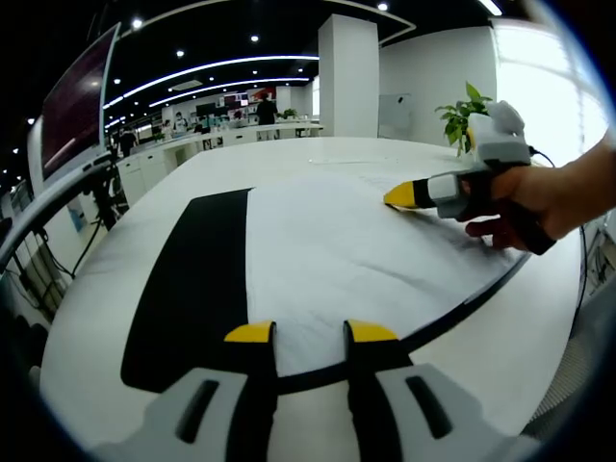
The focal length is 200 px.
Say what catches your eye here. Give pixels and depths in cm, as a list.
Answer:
- plant (462, 110): 57.4 cm

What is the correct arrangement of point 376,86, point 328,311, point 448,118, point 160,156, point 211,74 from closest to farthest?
point 328,311, point 448,118, point 160,156, point 376,86, point 211,74

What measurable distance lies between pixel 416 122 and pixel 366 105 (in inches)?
32.01

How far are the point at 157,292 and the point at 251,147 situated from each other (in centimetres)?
75.9

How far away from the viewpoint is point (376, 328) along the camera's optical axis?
3.66 inches

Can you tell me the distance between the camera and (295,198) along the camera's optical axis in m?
0.29

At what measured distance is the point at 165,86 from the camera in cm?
342.0

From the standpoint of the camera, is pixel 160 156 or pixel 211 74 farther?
pixel 211 74

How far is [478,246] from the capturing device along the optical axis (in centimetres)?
16.7

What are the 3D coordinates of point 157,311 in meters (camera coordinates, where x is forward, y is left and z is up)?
(0.123, 0.127, -0.067)

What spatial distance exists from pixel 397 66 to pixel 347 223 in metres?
3.84

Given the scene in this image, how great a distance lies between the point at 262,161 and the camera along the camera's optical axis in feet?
1.75

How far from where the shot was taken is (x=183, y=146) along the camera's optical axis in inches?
92.94

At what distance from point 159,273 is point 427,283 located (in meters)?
0.25

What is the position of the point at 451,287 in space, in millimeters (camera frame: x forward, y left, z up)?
(131, -115, -46)

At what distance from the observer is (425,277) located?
0.471 feet

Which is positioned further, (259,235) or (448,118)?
(448,118)

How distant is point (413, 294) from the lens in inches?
5.21
